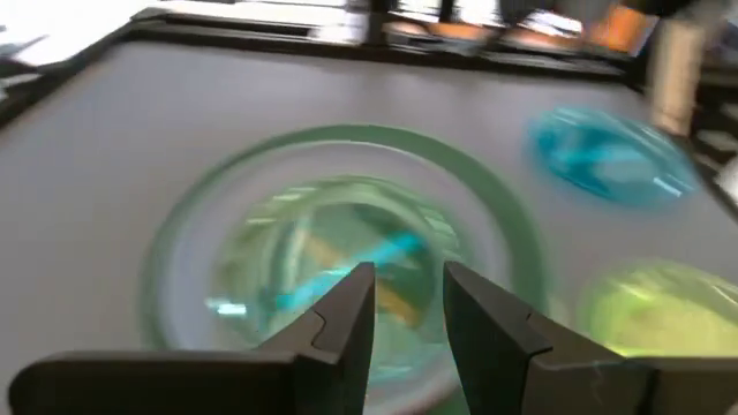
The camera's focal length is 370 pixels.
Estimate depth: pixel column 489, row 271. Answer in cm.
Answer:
22
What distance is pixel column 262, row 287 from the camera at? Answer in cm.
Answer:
22
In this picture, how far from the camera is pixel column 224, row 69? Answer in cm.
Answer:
48
